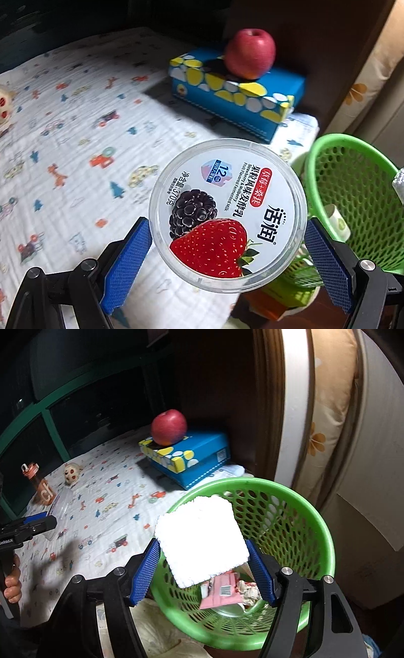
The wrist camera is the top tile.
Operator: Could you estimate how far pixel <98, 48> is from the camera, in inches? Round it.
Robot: around 21 in
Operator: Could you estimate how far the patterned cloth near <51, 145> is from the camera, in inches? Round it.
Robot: around 12 in
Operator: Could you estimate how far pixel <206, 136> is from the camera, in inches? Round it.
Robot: around 14 in
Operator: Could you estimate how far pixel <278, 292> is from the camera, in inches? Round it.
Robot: around 15 in
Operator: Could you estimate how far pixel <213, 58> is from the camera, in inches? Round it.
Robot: around 15 in
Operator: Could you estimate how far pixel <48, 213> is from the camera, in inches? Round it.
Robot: around 9 in
